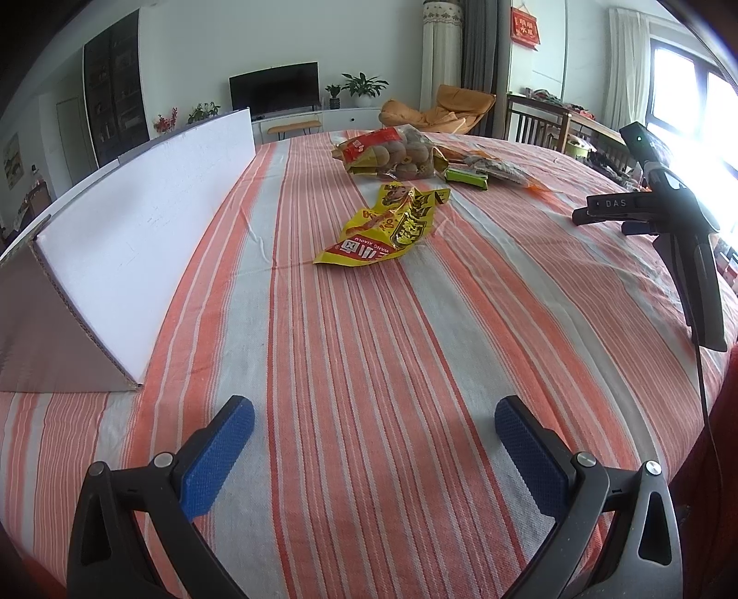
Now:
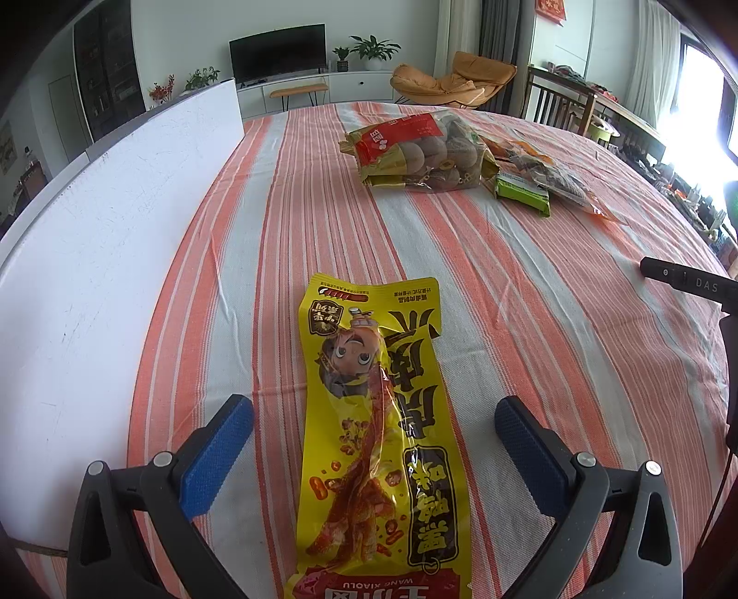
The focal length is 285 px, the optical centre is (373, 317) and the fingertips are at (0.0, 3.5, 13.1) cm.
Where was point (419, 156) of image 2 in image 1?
[385, 153]
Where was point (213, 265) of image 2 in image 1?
[244, 220]
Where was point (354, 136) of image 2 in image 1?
[342, 146]
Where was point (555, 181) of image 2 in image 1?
[493, 167]
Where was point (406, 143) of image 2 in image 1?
[376, 146]
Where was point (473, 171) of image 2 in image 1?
[427, 164]
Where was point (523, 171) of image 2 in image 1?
[471, 165]
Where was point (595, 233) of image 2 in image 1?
[530, 200]
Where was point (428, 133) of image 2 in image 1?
[391, 139]
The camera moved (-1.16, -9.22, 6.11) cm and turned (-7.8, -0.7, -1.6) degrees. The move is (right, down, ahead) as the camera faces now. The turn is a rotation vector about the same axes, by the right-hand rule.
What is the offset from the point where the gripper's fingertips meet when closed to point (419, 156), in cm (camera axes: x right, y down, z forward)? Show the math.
Match in image 1: (385, 153)
Lens distortion: too large to triangulate
Estimated depth: about 18.0 cm
Right of the camera: about 3.3 cm
Down from the camera: about -11.6 cm
Offset = (right, down, depth) - fingertips = (3.3, -11.6, 18.0) - (0.0, 3.5, 13.1) = (3.3, -15.1, 4.9) cm
Between the fingers? no
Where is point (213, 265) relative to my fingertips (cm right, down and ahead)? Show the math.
Match in image 1: (244, 220)
Lens distortion: too large to triangulate
Estimated depth: about 16.2 cm
Right of the camera: about -10.4 cm
Down from the camera: about -3.4 cm
Offset = (right, down, depth) - fingertips = (-10.4, -3.4, 16.2) - (0.0, 3.5, 13.1) = (-10.4, -6.9, 3.1) cm
Between the fingers? no
